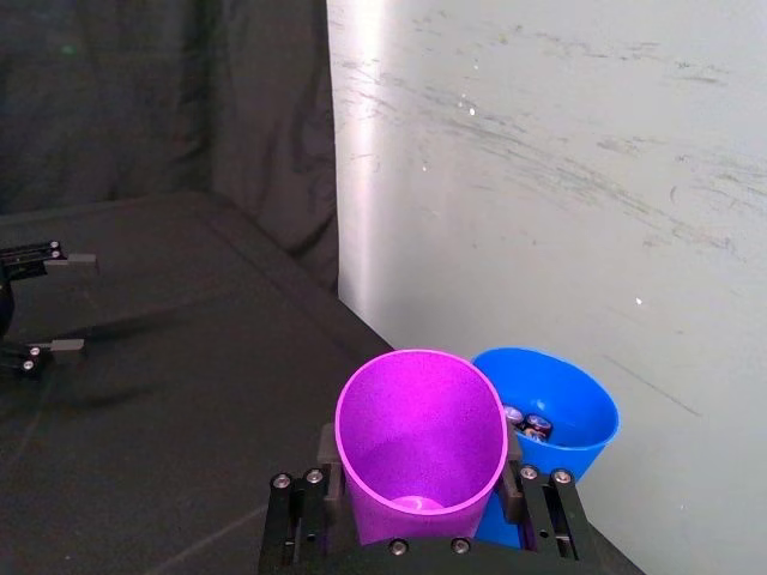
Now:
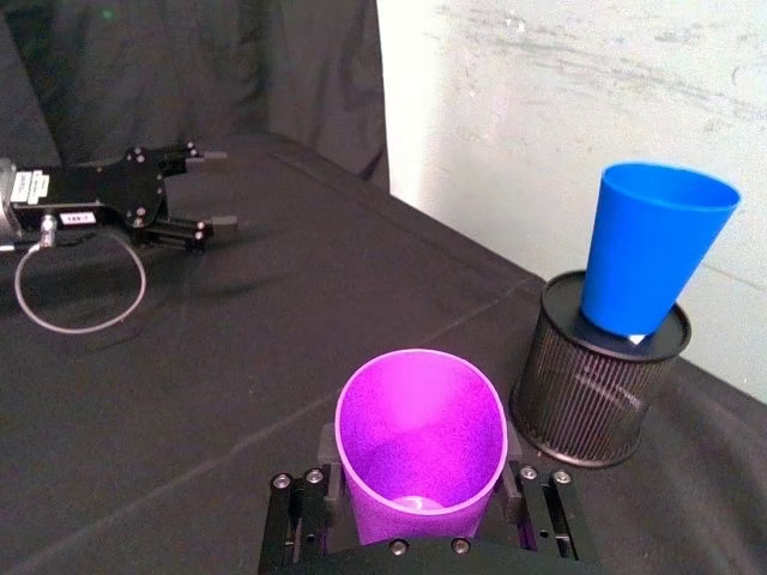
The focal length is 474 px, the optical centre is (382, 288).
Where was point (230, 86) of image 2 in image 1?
[170, 143]
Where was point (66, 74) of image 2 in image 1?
out of view
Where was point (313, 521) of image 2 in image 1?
on the gripper
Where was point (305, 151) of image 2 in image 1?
[240, 218]
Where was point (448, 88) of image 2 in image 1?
[402, 159]
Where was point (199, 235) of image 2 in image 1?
[29, 364]
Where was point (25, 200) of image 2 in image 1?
out of view
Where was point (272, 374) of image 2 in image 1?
[105, 530]
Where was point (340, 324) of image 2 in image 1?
[210, 456]
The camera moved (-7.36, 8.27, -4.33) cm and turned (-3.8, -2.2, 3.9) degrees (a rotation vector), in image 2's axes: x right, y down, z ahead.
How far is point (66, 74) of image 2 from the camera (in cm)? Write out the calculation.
Match in image 1: out of view, so can't triangulate
Depth by eye ≈ 66.6 cm
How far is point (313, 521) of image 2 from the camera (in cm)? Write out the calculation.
Match in image 1: it moves with the camera, so can't triangulate
Depth by eye ≈ 12.7 cm
